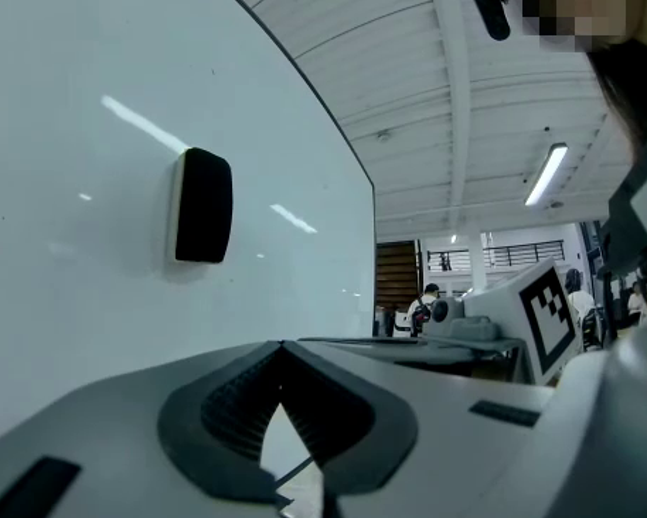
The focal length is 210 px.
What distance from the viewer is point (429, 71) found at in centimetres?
130.2

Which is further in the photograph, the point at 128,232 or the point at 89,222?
the point at 128,232

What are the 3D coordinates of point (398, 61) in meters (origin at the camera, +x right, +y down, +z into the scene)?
(0.650, -1.480, 1.256)

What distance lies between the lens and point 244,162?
26.0cm

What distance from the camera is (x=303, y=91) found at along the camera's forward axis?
42.6cm

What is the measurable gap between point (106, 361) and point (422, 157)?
114.82 inches

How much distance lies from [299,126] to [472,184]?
3219mm

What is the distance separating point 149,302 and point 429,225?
15.211ft

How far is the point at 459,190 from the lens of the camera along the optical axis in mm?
2811

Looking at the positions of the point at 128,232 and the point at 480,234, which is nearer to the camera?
the point at 128,232

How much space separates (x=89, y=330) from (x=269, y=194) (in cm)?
27.6

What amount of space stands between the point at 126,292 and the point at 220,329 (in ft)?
0.365

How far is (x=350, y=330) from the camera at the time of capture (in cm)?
59.6

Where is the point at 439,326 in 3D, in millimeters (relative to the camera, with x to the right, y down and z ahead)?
(92, 53, 162)

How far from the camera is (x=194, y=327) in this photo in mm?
191

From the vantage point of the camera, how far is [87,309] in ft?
0.334

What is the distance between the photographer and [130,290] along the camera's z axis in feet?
0.445

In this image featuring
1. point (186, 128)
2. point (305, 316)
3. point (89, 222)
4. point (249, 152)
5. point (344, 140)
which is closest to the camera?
point (89, 222)

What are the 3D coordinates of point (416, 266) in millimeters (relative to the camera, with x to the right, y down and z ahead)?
(2236, 201, 5076)

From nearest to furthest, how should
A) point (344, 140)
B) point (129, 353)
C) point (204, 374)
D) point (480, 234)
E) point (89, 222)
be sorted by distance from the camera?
1. point (204, 374)
2. point (89, 222)
3. point (129, 353)
4. point (344, 140)
5. point (480, 234)

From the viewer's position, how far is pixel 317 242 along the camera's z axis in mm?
438

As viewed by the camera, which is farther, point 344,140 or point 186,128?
point 344,140

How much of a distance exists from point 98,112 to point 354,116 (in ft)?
7.223
